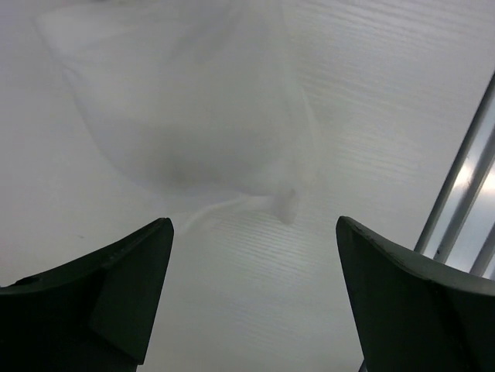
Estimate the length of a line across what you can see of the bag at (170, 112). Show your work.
Physical size ≈ 17.9 cm
Opposite edges: (82, 114), (310, 109)
Size in pixels = √((310 - 82)² + (114 - 109)²) = 228 px
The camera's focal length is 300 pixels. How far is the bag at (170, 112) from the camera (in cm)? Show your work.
Distance = focal length · physical size / size in pixels = 300 · 17.9 / 228 = 23.6 cm
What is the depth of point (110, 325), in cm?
8.7
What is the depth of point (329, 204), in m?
0.23
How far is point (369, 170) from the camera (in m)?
0.22
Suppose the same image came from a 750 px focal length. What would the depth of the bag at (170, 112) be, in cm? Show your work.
Distance = focal length · physical size / size in pixels = 750 · 17.9 / 228 = 58.9 cm
